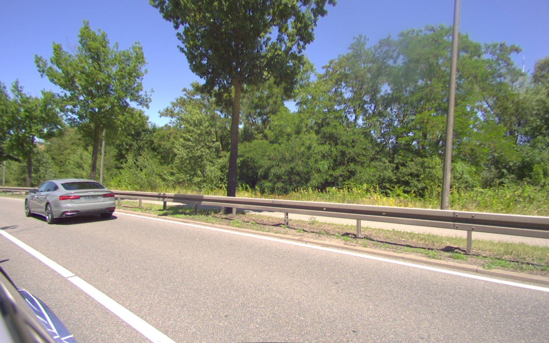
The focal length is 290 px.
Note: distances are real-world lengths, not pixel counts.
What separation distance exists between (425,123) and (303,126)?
844cm

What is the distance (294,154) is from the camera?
58.8 feet

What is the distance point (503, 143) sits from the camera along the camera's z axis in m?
16.2

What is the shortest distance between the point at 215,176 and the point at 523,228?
67.3 ft

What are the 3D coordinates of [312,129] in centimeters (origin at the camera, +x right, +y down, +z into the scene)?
(319, -303, 2168)

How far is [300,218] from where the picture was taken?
9443mm

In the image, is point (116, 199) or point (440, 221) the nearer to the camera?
point (440, 221)

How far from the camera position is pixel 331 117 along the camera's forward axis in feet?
66.2

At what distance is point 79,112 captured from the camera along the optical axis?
672 inches

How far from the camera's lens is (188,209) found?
1172cm

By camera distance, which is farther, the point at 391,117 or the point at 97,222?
the point at 391,117

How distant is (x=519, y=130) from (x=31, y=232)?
28457 mm

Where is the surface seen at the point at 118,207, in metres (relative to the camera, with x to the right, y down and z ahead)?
(-4.51, 1.06, 8.49)

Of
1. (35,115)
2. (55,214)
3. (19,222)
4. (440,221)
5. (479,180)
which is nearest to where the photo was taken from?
(440,221)

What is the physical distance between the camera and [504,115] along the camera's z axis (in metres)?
21.4

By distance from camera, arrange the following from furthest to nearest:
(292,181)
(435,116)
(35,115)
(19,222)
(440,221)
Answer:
1. (35,115)
2. (292,181)
3. (435,116)
4. (19,222)
5. (440,221)

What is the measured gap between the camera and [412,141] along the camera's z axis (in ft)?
59.2

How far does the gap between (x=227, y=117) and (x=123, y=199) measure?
23.5 metres

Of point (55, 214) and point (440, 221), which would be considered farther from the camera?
point (55, 214)

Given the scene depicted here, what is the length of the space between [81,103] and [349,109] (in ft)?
64.7

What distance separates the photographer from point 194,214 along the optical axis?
9.94 m

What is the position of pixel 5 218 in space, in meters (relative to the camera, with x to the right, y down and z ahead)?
(-9.82, 1.73, 10.58)

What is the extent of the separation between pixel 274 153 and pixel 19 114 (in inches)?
833
